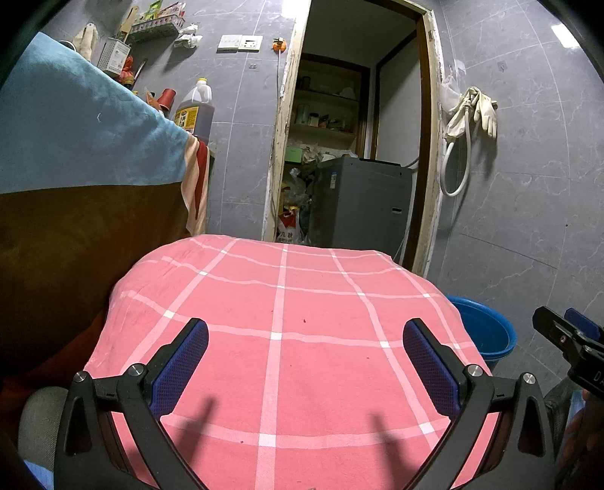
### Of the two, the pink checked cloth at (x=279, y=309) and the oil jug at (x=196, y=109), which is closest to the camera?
The pink checked cloth.

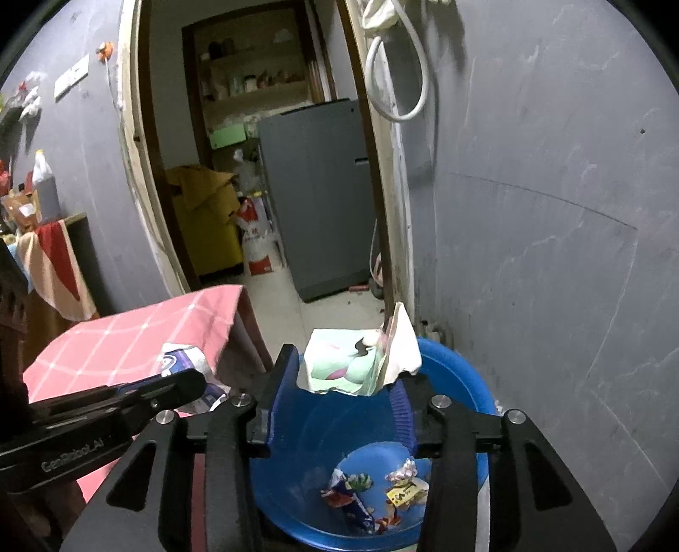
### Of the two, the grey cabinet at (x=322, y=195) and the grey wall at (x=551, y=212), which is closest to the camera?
The grey wall.

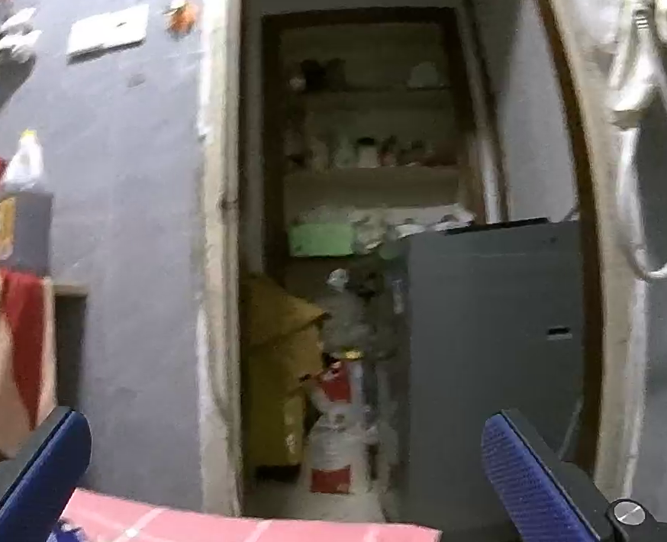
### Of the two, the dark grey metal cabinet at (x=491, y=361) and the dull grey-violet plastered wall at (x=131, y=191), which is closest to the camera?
The dull grey-violet plastered wall.

